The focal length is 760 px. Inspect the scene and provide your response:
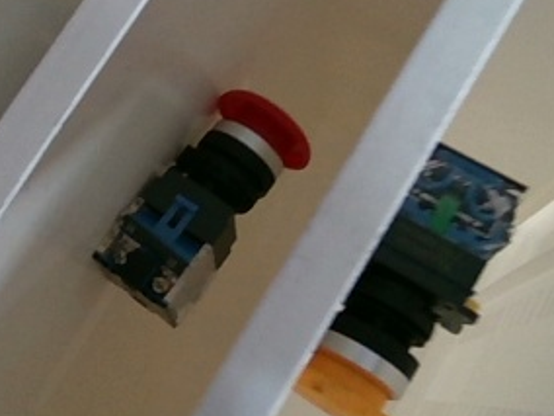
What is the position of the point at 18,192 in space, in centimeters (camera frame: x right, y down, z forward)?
(-5.3, -0.3, 14.9)

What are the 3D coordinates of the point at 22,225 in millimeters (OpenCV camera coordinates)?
(-56, 4, 162)

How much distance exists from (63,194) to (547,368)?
0.155 metres

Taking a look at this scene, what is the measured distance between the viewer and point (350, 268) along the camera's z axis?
0.455 feet

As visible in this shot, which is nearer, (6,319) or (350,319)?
(6,319)

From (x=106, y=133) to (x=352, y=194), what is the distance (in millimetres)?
73

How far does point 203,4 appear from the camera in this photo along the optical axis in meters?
0.194

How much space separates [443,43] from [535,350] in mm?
150

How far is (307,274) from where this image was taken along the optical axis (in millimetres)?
137

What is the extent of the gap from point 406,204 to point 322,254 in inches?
3.30

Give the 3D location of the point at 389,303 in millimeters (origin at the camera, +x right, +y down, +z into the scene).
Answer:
(30, 26, 213)

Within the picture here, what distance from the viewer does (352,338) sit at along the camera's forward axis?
21.1 centimetres

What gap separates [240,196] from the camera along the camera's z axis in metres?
0.258

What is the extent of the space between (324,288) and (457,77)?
47 millimetres

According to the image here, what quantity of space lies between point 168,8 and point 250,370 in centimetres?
8.8

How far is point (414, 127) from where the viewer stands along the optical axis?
14.3cm

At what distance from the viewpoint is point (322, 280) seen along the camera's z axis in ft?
0.451

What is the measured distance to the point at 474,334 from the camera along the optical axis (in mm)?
345

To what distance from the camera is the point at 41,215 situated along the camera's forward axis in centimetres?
17.1
